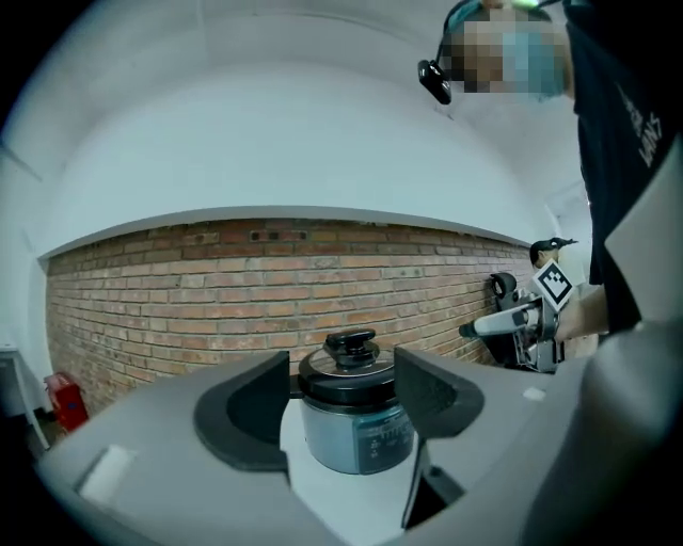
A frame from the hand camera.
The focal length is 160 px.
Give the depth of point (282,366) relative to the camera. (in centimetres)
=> 7.4 centimetres
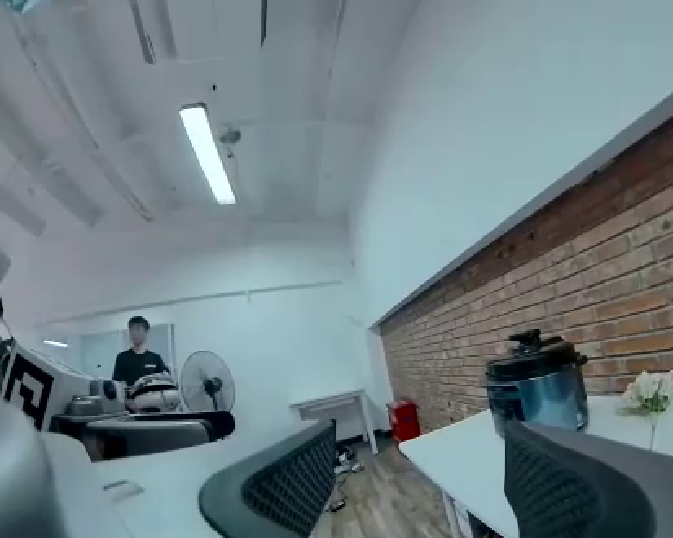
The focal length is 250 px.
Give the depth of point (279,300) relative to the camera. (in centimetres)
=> 320.7 centimetres
